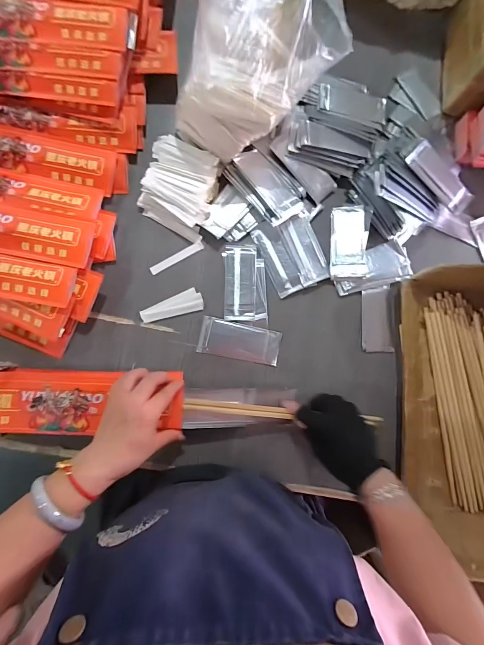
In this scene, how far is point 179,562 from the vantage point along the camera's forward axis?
0.765 ft

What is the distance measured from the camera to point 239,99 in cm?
38.8

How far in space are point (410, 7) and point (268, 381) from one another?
73.0 cm

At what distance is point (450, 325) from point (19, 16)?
76.4 cm

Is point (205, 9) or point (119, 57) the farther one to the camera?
point (119, 57)

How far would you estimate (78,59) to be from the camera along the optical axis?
1.429ft

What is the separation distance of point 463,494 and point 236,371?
1.265ft

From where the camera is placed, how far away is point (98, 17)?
0.429 meters

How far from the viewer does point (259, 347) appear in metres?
0.476

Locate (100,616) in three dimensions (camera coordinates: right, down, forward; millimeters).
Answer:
(-94, 196, 203)

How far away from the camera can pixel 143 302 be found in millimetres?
470

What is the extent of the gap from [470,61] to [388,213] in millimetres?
268

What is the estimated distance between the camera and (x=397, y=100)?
54.0 cm

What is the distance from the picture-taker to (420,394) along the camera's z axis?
0.469 metres

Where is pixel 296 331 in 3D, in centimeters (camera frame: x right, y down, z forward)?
(8.8, 1.4, 48.9)

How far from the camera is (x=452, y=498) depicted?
0.459 m

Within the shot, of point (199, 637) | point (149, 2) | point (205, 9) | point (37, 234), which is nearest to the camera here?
point (199, 637)

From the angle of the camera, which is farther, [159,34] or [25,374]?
[159,34]

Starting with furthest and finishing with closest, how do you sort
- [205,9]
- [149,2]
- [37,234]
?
[149,2]
[37,234]
[205,9]

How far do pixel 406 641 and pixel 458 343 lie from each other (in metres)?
0.378

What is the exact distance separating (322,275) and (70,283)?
1.231 feet

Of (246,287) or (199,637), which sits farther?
(246,287)

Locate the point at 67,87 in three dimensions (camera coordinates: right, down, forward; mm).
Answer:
(-255, -343, 444)
